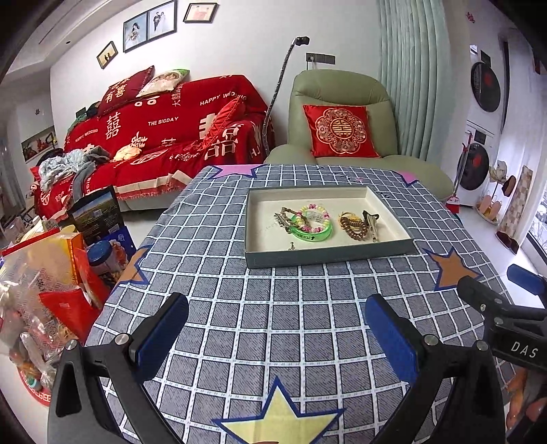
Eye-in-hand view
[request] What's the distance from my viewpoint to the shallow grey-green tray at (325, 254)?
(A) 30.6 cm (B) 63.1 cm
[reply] A
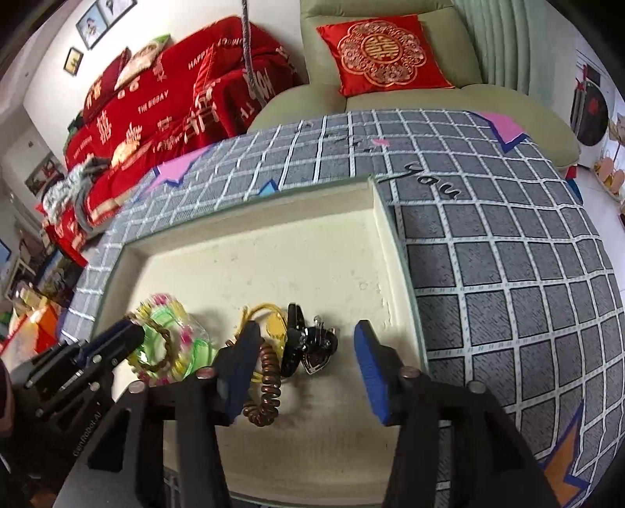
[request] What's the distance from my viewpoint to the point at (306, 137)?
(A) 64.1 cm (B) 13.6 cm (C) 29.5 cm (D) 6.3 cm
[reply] C
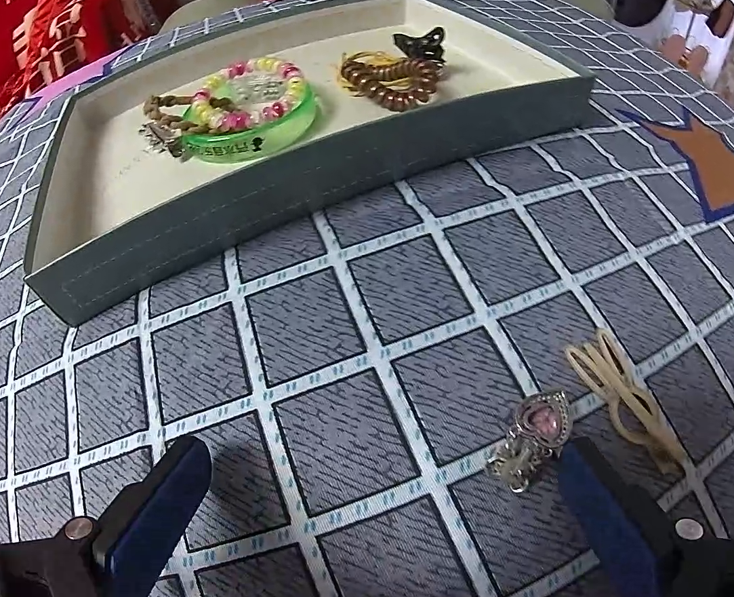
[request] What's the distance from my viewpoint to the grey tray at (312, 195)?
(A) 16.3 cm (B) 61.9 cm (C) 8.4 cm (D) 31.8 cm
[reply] A
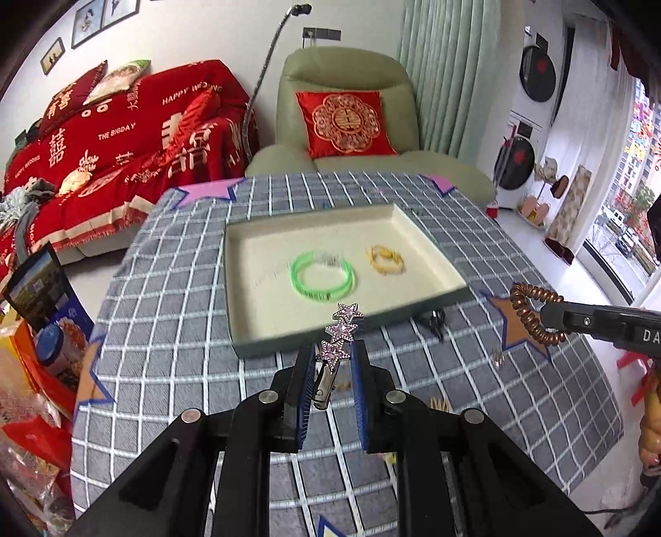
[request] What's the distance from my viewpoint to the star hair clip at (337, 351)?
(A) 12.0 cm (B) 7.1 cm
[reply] A
